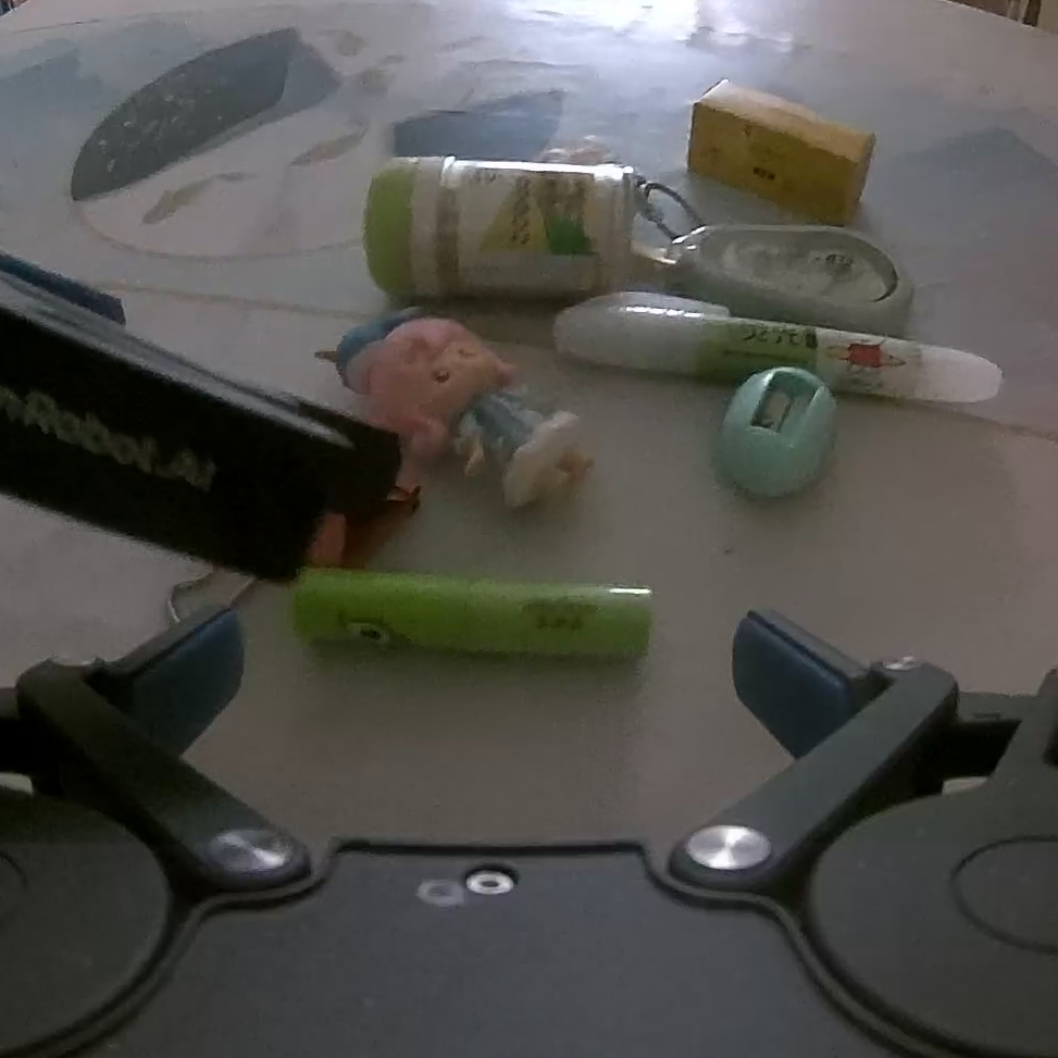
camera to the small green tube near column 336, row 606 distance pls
About 16.1 cm.

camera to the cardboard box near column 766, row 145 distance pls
About 26.2 cm.

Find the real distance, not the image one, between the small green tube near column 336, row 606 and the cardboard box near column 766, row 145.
About 21.2 cm.

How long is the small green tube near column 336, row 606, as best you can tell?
About 7.3 cm.

